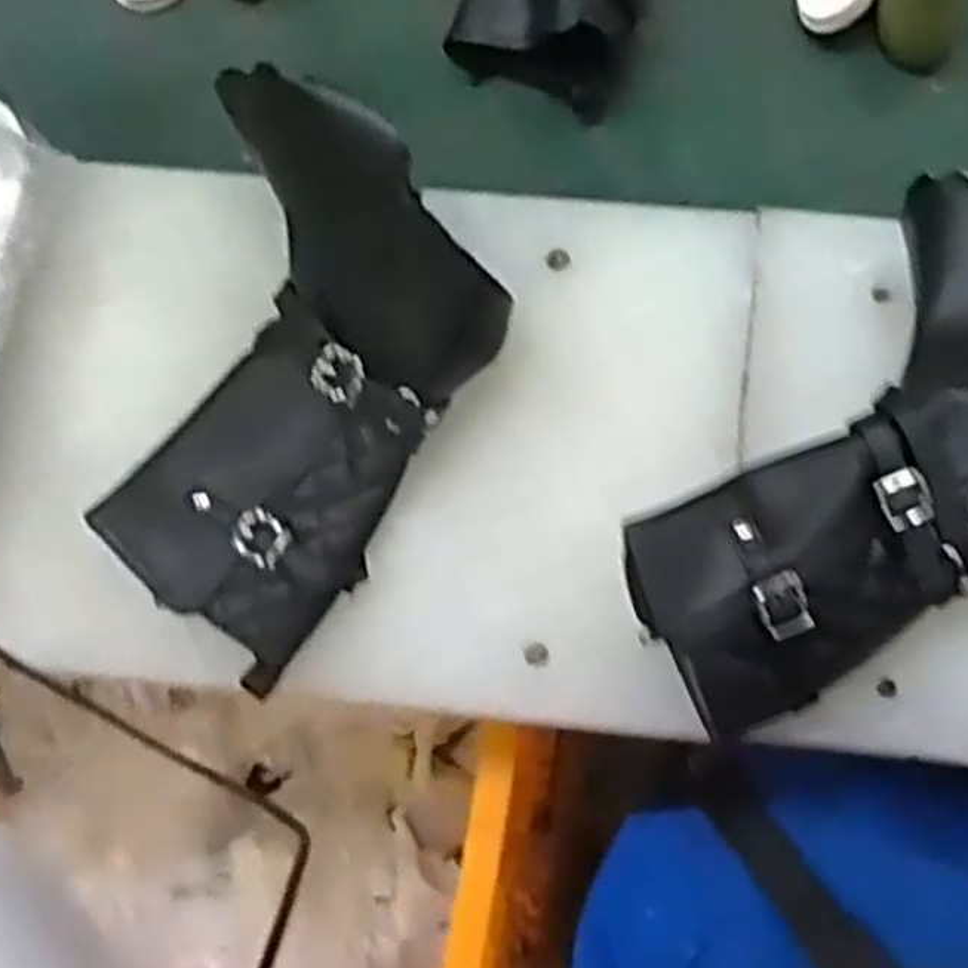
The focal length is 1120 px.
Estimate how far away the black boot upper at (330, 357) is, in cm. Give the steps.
Edges: (404, 142), (244, 681)
Physical size ≈ 23.7 cm
Apparent size = √((404 - 244)² + (681 - 142)²) = 562 px
Distance from the camera = focal length · physical size / apparent size = 1120 · 23.7 / 562 = 47.2 cm
